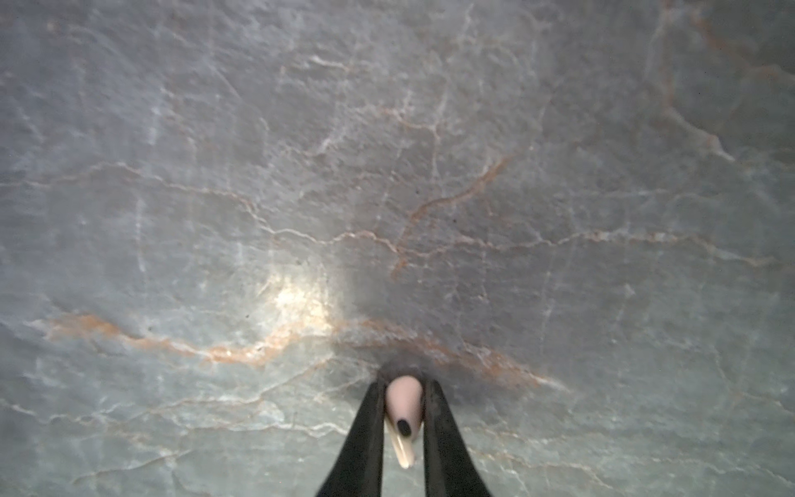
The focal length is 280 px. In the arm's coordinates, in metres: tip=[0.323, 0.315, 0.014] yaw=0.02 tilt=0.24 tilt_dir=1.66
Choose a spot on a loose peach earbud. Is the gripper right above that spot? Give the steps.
Loose peach earbud: at (401, 406)
Where the gripper would land: (401, 400)
Gap right in the picture ≈ 0.000 m
Gap up in the picture ≈ 0.004 m
Picture right, in the arm's axes = (cos(yaw), sin(yaw)) = (cos(0.02), sin(0.02)) = (1.000, 0.020)
Picture up, in the arm's axes = (-sin(yaw), cos(yaw)) = (-0.020, 1.000)
Move = gap right × picture right + gap up × picture up = 0.000 × (1.000, 0.020) + 0.004 × (-0.020, 1.000) = (0.000, 0.004) m
Goal = tip + move = (0.323, 0.315) + (0.000, 0.004) = (0.323, 0.319) m
Distance to move = √(0.000² + 0.004²) = 0.004 m
Lined up (within 0.02 m)? 0.004 < 0.02, so yes
